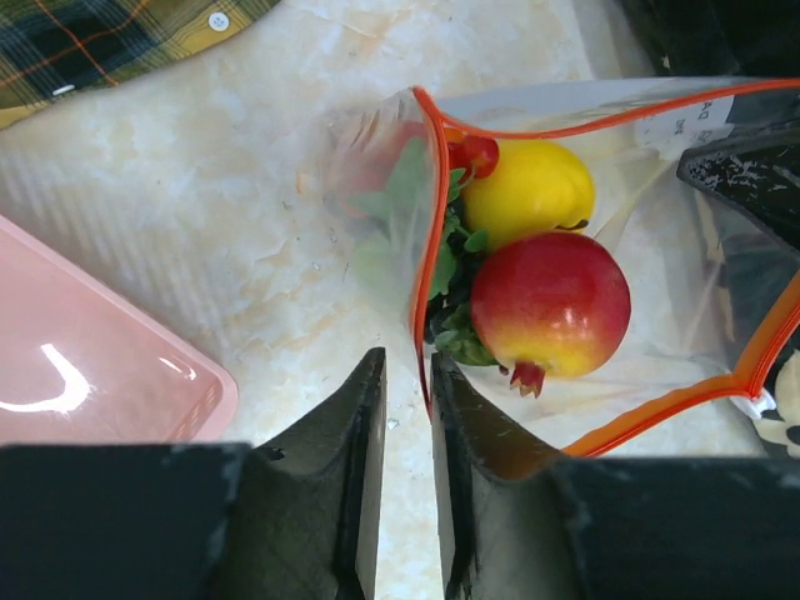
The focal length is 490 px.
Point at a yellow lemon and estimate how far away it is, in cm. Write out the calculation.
Location: (538, 190)
Edges: (466, 202), (588, 174)
Size in the image = sqrt((588 - 466)^2 + (202 - 174)^2) = 125 px
Real size ≈ 7.1 cm
Depth = focal length * real size / size in the image = 490 * 7.1 / 125 = 27.8 cm
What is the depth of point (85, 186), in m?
0.304
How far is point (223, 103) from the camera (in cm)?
32.8
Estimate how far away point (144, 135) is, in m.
0.314
